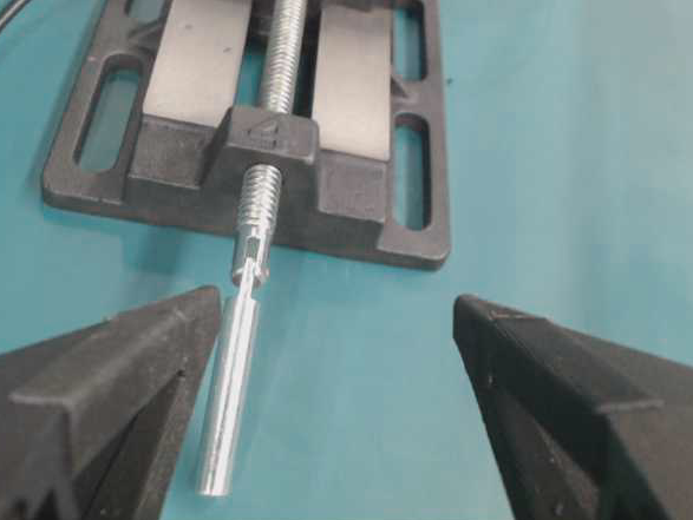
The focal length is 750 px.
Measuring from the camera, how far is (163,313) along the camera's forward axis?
0.441 feet

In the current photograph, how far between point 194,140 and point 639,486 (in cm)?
22.8

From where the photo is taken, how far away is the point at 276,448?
10.12 inches

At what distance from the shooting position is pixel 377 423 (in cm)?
27.1

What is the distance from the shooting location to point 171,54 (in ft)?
1.010

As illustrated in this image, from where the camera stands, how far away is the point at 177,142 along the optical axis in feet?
0.928

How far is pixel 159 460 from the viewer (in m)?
0.129

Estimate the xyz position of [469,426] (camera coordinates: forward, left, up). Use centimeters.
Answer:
(28.0, -4.6, -6.2)

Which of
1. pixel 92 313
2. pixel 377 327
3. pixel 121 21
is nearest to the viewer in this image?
pixel 92 313

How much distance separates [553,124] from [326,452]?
0.718 ft

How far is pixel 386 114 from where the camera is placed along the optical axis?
320mm

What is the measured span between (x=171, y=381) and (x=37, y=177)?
184mm

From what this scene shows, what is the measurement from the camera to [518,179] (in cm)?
35.9

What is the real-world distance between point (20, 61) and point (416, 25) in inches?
8.04

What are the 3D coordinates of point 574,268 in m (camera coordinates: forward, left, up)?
(0.336, -0.101, -0.004)

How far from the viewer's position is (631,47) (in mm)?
445

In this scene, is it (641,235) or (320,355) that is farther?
(641,235)

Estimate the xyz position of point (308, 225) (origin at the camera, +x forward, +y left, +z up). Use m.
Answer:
(0.290, 0.015, 0.013)

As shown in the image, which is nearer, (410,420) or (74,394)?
(74,394)

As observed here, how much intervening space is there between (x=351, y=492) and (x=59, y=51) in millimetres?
227

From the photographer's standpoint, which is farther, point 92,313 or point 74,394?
point 92,313

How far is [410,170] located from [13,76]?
177mm

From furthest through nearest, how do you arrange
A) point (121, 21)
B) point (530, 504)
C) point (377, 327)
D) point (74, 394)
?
point (121, 21), point (377, 327), point (530, 504), point (74, 394)
